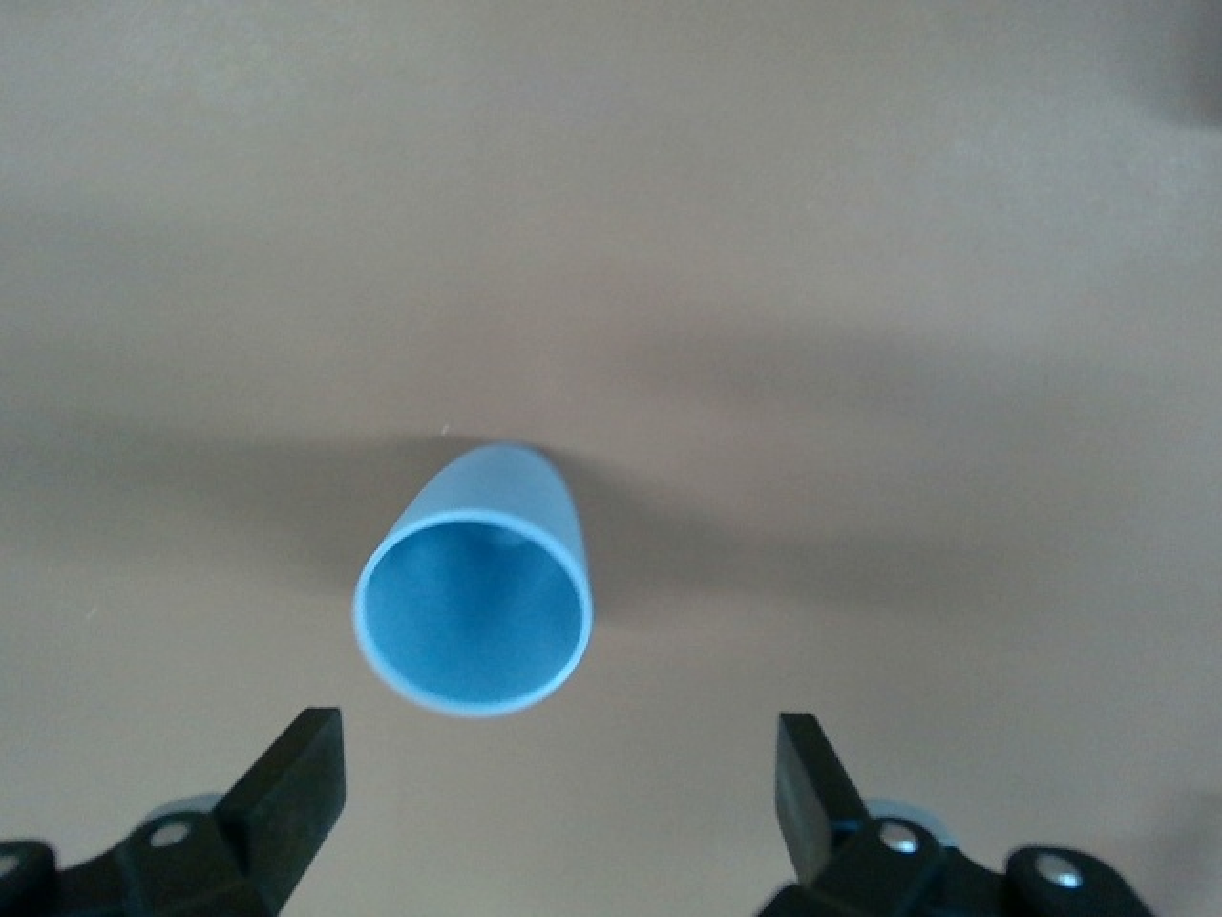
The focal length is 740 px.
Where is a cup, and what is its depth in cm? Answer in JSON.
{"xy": [472, 606], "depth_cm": 31.2}
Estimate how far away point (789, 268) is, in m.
0.31
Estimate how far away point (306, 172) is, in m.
0.29
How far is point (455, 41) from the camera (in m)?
0.28
